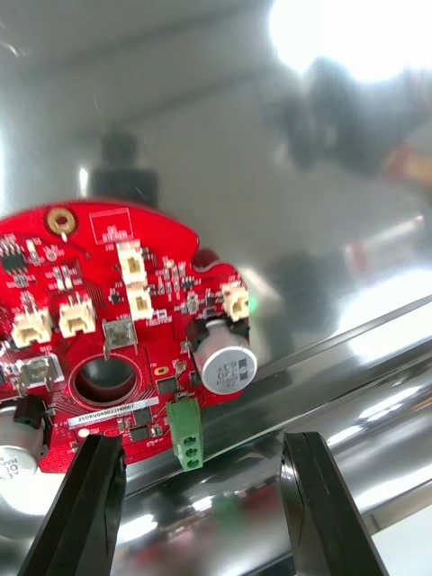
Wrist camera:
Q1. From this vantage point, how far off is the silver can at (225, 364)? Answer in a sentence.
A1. Its depth is about 3.7 inches.

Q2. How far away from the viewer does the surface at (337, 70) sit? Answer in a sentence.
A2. The camera is 4.2 inches from the surface at (337, 70).

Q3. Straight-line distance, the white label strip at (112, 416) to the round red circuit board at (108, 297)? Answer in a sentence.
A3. It's about 1.7 inches.

